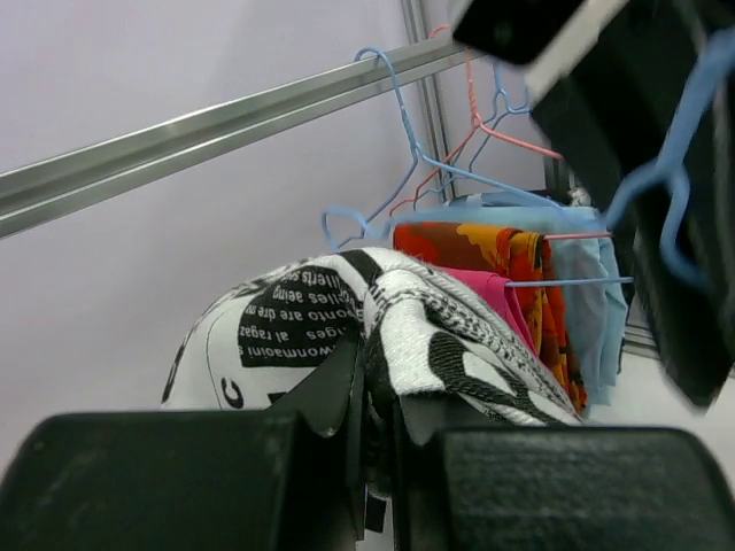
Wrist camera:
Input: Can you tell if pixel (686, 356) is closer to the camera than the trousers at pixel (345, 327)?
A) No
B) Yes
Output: B) Yes
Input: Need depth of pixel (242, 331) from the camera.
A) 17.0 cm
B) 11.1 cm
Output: A) 17.0 cm
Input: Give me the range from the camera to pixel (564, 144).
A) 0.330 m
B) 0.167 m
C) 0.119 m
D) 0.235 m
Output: B) 0.167 m
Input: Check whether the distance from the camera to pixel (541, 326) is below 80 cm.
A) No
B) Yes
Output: B) Yes
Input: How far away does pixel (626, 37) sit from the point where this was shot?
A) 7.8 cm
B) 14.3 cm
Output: B) 14.3 cm
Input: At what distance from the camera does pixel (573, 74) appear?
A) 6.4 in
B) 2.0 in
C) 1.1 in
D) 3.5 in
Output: A) 6.4 in
